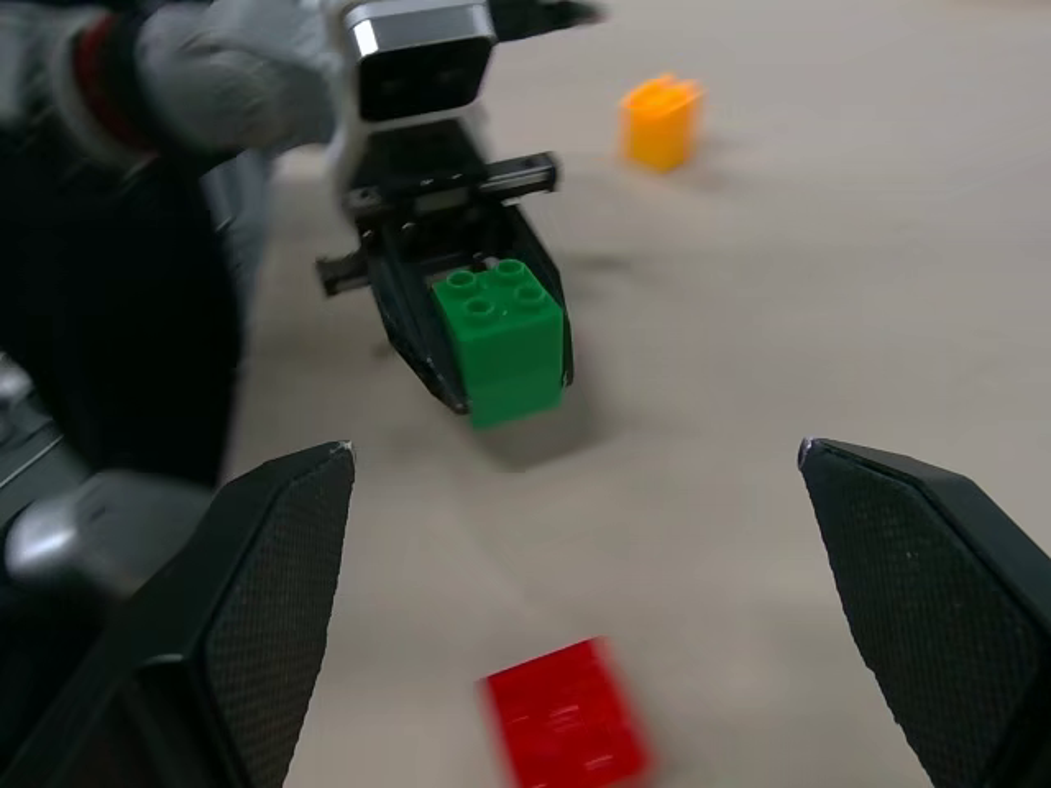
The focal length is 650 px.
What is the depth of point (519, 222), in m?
0.246
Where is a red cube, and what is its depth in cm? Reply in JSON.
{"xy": [567, 719], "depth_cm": 14.4}
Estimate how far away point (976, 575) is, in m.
0.064
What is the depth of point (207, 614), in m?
0.058
